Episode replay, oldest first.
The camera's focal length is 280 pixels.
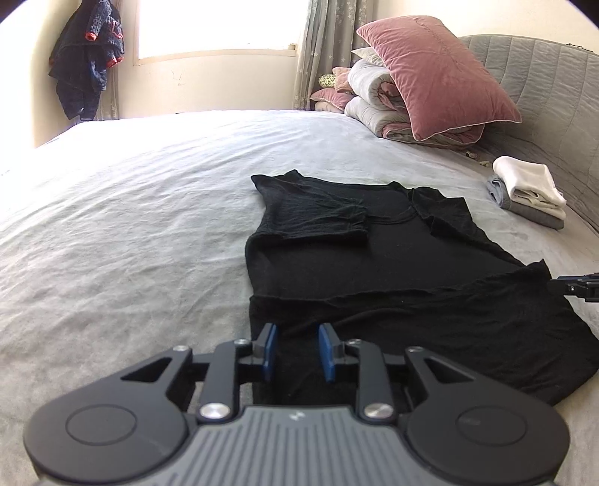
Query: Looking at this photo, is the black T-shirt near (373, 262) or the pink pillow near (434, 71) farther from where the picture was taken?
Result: pink pillow
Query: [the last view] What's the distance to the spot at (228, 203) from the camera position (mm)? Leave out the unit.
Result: 356
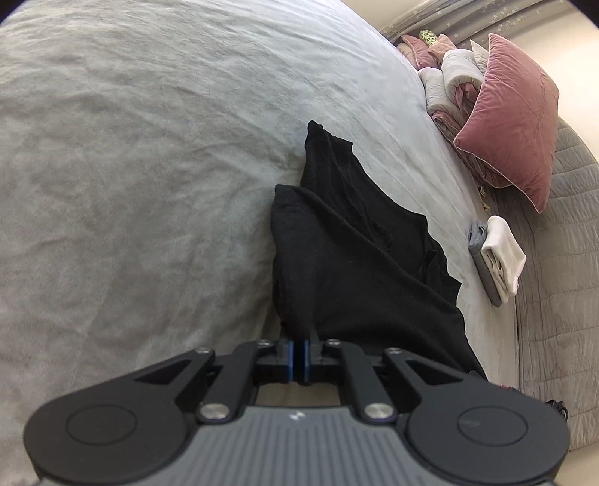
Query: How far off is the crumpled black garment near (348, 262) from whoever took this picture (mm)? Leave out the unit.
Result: 245
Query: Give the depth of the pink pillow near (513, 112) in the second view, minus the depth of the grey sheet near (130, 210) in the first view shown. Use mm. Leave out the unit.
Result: 267
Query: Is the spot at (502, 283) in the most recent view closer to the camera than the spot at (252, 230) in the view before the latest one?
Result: Nope.
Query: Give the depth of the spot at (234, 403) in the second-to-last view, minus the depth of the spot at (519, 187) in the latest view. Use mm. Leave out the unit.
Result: -624
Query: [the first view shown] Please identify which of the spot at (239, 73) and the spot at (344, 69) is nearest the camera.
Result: spot at (344, 69)
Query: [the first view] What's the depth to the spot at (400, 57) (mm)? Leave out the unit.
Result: 715
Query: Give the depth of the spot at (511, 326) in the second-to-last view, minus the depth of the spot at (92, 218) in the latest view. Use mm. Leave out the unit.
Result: 68
